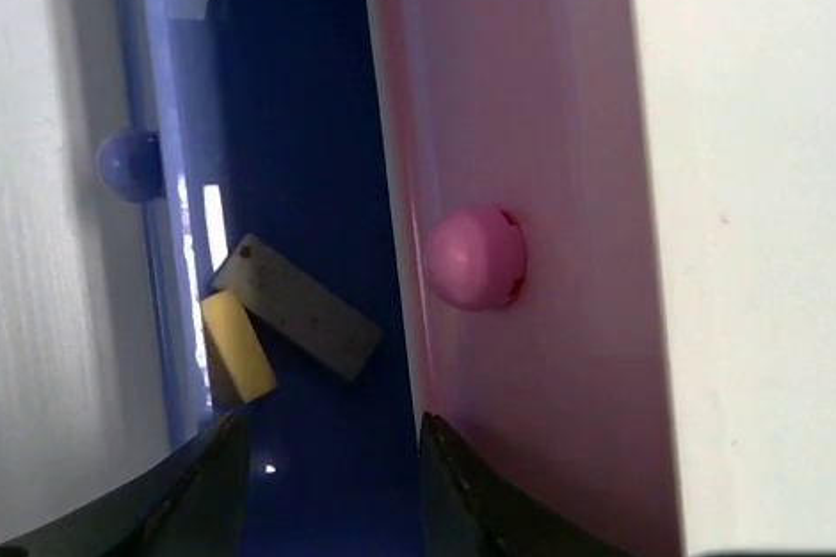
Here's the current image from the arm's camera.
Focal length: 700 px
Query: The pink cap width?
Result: Approximately 0.7 in.
